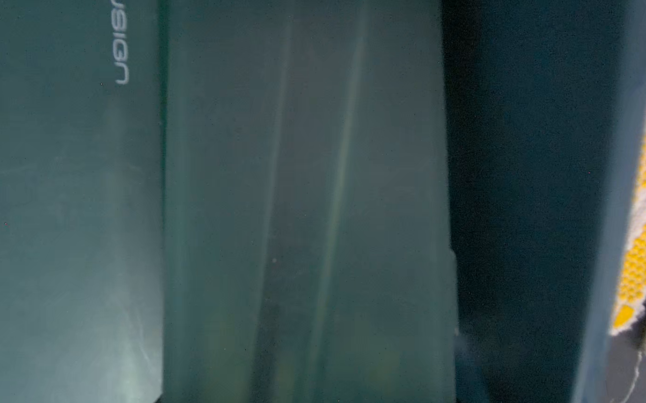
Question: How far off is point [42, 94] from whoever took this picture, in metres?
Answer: 0.099 metres.

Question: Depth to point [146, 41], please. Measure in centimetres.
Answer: 10.4 centimetres.

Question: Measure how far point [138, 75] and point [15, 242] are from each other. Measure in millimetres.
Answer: 66 millimetres.

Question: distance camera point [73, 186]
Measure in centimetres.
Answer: 10.3 centimetres.

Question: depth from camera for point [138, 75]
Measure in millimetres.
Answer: 104 millimetres.

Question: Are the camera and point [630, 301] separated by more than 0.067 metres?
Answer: Yes.

